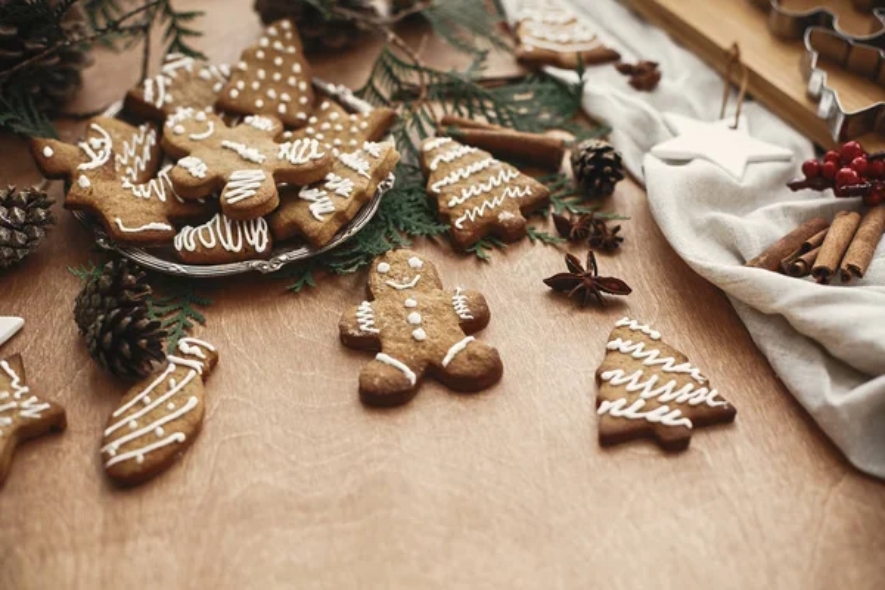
- Measure longest side of the star anise @ (586, 280). (in centimetres)
- 4.9 cm
- Give me the longest visible dimension of the gingerbread cookie @ (115, 192). (in centimetres)
- 9.5 cm
- What is the depth value of the cinnamon stick @ (515, 145) in centimetres?
- 78.9 cm
- Please estimate the real-world length of the white ceramic star ornament @ (717, 143), taking its longest visible dimension. (in centimetres)
- 8.2 cm
